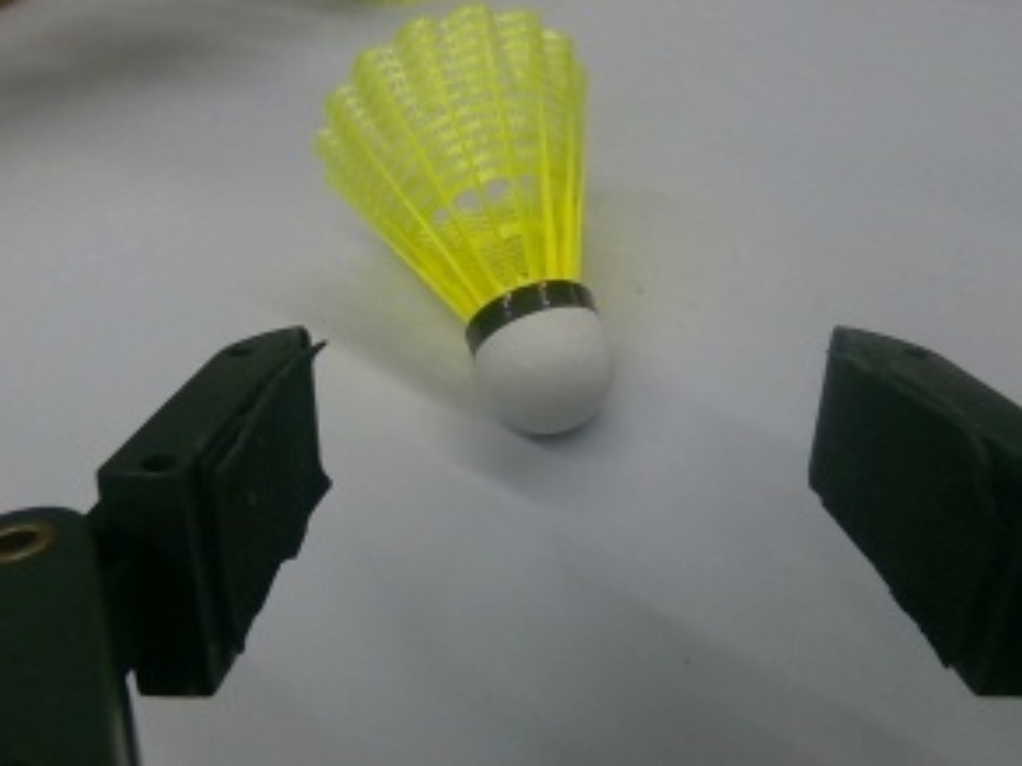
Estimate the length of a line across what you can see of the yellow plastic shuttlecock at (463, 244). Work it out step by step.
Physical size ≈ 7.2 cm
Endpoints: (442, 21), (476, 376)
Size in the image = √((476 − 442)² + (376 − 21)²) = 357 px
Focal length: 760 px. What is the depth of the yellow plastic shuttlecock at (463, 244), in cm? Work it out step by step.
Distance = focal length × physical size / size in the image = 760 × 7.2 / 357 = 15.3 cm
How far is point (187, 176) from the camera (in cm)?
23.7
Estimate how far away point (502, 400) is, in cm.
14.1
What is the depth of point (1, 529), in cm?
6.6
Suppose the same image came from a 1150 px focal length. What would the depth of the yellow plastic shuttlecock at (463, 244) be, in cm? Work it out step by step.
Distance = focal length × physical size / size in the image = 1150 × 7.2 / 357 = 23.2 cm
